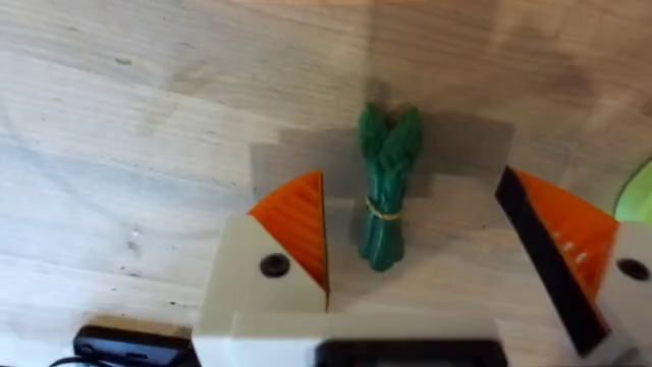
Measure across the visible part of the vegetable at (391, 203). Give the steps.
Real size ≈ 9.4 cm
Edges: (391, 113), (391, 266)
Size in the image = 266 - 113 = 153 px
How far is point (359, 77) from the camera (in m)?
0.190
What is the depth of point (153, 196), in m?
0.220
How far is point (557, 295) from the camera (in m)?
0.122
